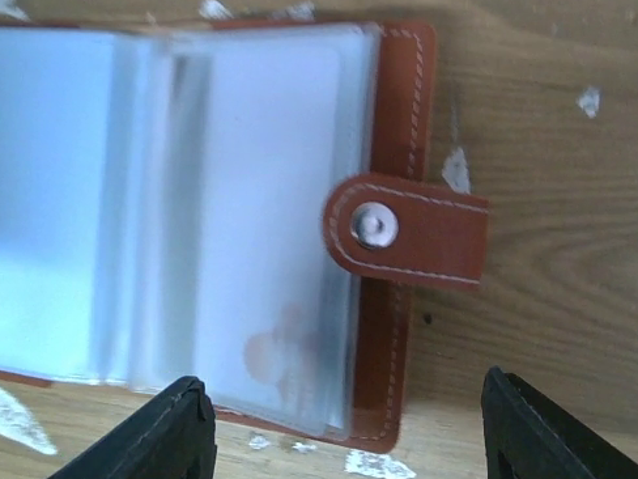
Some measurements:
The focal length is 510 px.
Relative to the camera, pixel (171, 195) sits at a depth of 13.6 centimetres.
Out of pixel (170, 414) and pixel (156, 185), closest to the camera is pixel (170, 414).
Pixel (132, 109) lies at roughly 13.7 centimetres from the camera.
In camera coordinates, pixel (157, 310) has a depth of 14.0 centimetres.
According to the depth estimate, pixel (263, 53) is 12.5 centimetres from the camera.
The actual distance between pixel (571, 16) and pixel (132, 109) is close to 11.5 centimetres.
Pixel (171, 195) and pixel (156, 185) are 0.5 centimetres apart.
